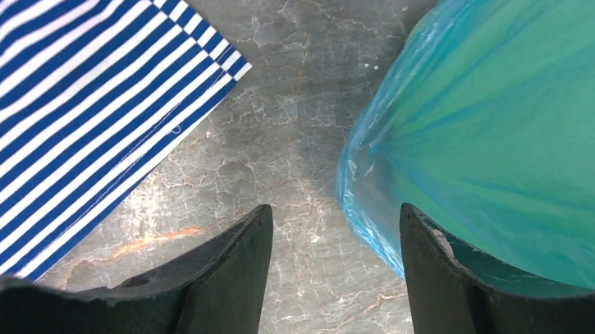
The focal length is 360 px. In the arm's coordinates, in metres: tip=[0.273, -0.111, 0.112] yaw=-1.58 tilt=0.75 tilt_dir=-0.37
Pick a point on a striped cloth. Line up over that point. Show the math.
Striped cloth: at (112, 69)
Spot straight below the gripper: (289, 169)
Gap right in the image ≈ -0.099 m
Gap up in the image ≈ 0.064 m
Image right, in the arm's axes = (cos(yaw), sin(yaw)) = (cos(-1.58), sin(-1.58)) = (-0.009, -1.000)
Image up, in the arm's axes = (-sin(yaw), cos(yaw)) = (1.000, -0.009)
Move = gap right × image right + gap up × image up = -0.099 × (-0.009, -1.000) + 0.064 × (1.000, -0.009) = (0.065, 0.098) m
New position = tip + move = (0.273, -0.111) + (0.065, 0.098) = (0.338, -0.013) m
Distance to move = √(0.065² + 0.098²) = 0.118 m
Lined up already (within 0.02 m)? 0.118 ≥ 0.02, so no
